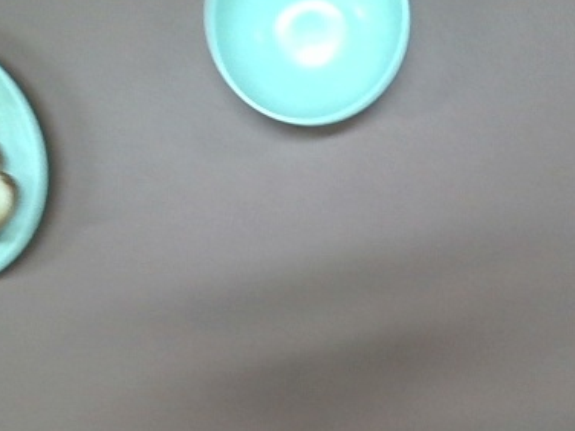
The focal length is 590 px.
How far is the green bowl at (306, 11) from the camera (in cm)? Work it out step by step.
Physical span ≈ 13.7 cm
Edge pixels: (205, 28), (409, 28)
Span in the image = 409 - 205 = 204 px
Distance from the camera = focal length * physical span / span in the image = 590 * 13.7 / 204 = 39.6 cm
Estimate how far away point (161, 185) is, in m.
0.471
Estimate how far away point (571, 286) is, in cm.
48.9
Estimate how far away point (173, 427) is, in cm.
51.5
